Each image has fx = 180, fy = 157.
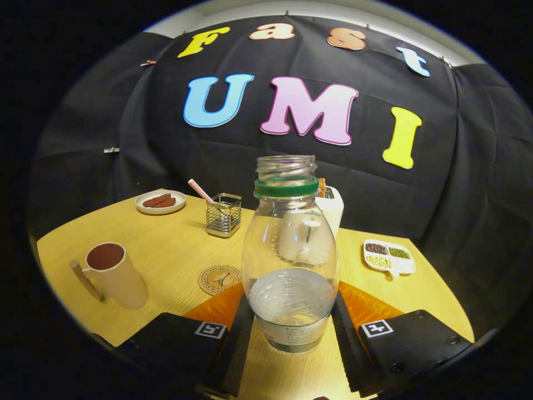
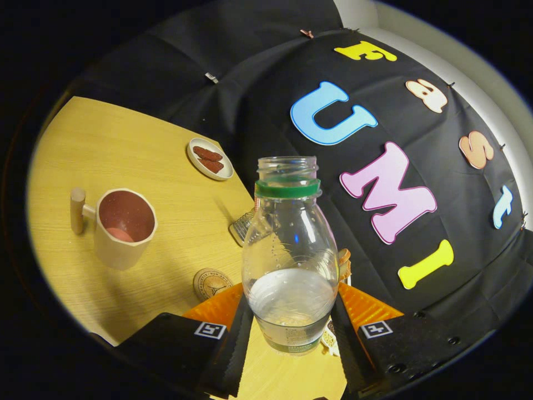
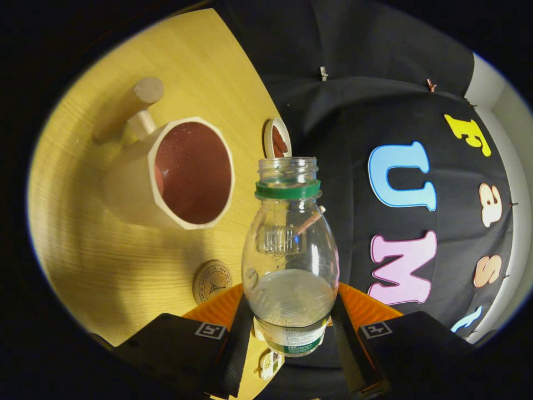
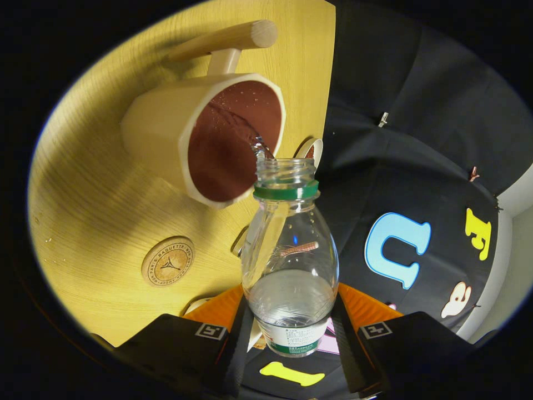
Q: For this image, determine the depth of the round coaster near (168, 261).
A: 20.1 cm
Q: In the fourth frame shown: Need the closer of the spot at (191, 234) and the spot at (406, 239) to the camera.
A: The spot at (191, 234)
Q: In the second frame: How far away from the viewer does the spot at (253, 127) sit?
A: 75.2 cm
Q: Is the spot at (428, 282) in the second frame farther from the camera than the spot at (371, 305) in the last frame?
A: Yep
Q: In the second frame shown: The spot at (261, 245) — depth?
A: 9.4 cm
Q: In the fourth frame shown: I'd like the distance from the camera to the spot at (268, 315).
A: 9.2 cm
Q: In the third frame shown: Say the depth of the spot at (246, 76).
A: 42.8 cm
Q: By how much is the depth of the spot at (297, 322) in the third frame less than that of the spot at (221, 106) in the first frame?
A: 56.4 cm
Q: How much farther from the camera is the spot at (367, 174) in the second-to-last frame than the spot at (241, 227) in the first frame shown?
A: 11.7 cm
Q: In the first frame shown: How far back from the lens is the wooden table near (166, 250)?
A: 33.4 cm
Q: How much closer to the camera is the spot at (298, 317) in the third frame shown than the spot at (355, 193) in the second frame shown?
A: 51.2 cm
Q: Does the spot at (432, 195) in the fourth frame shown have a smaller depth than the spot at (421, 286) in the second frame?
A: Nope
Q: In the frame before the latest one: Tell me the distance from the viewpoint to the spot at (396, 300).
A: 45.1 cm
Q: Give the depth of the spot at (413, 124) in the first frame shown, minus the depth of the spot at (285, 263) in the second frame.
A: 40.9 cm
